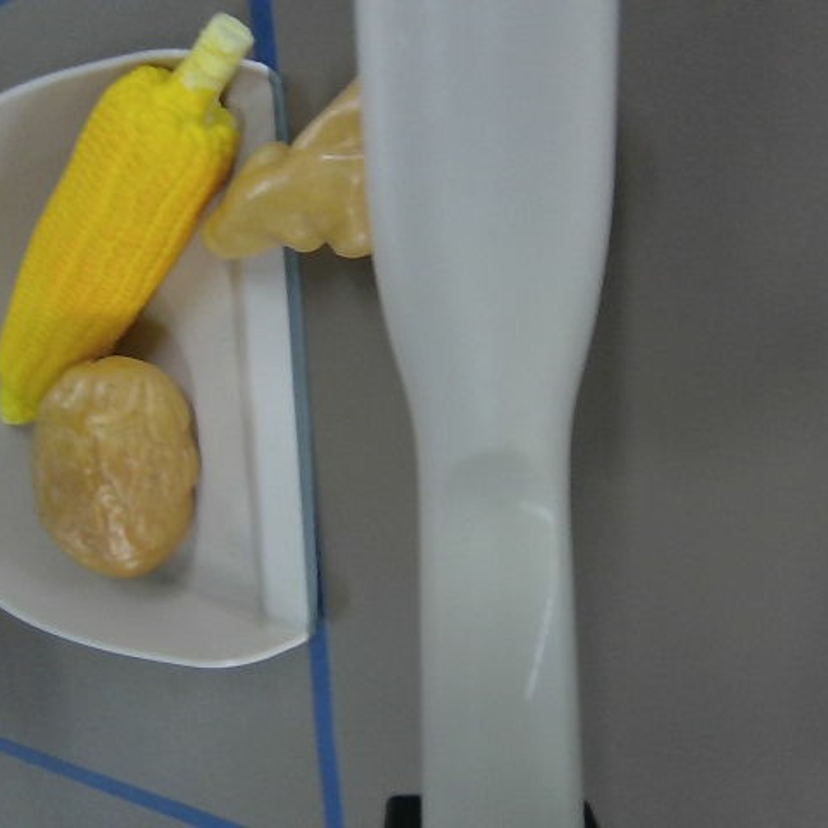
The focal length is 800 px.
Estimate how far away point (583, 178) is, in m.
0.13
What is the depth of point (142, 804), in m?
0.41
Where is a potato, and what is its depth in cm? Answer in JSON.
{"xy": [114, 447], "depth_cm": 31.5}
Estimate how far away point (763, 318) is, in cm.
22.6
